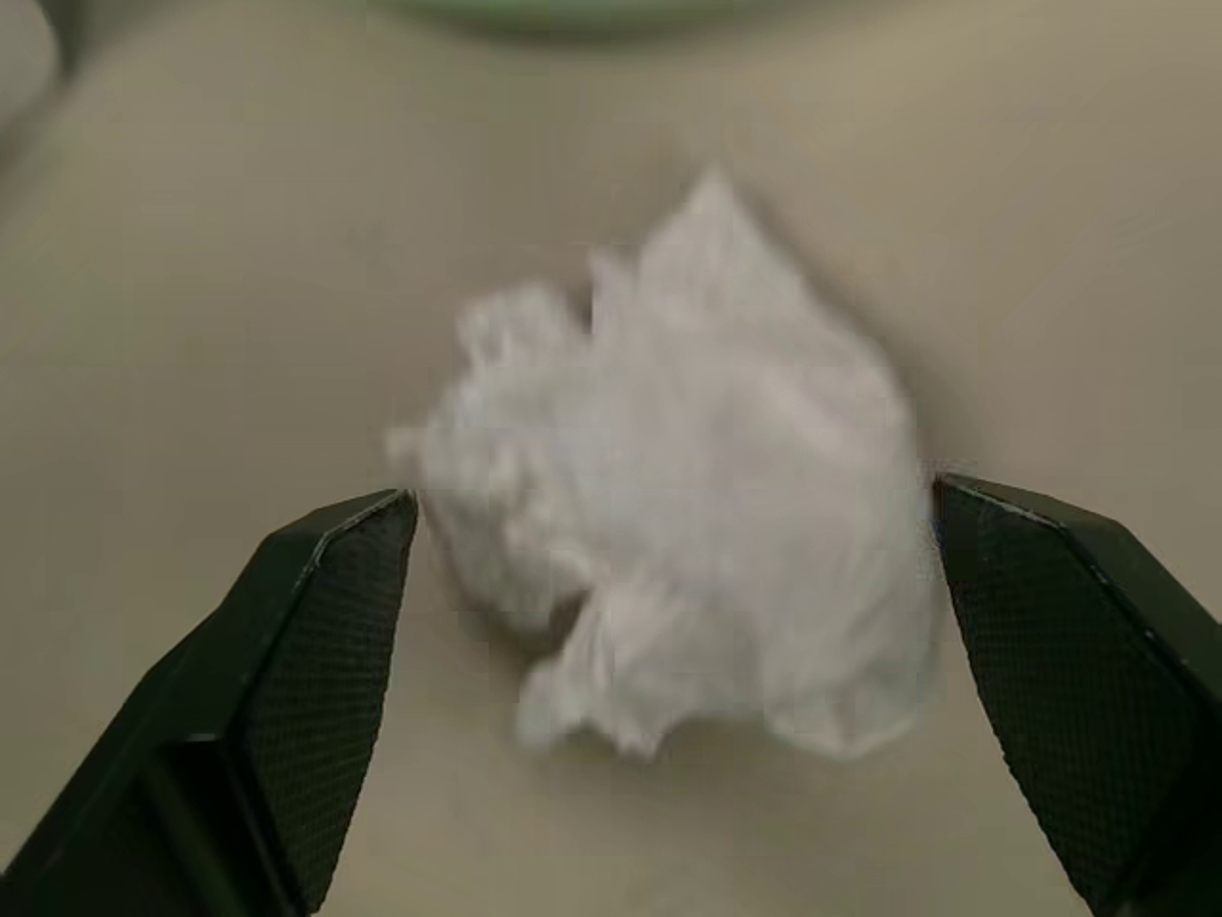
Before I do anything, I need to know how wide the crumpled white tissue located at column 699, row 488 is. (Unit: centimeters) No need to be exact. 7 centimeters wide.
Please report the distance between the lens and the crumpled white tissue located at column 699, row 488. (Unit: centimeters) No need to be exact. 10 centimeters, roughly.
